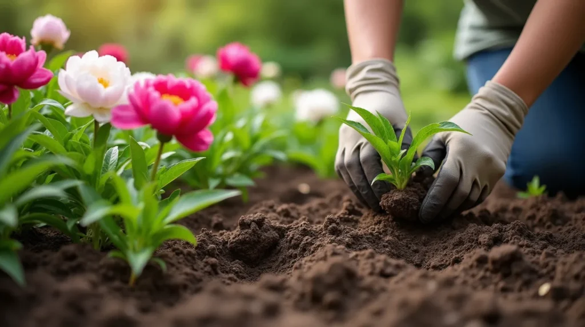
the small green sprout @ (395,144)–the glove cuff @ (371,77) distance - 21 cm
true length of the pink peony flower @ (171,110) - 10 cm
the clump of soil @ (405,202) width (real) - 6 cm
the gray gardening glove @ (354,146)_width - 10 cm
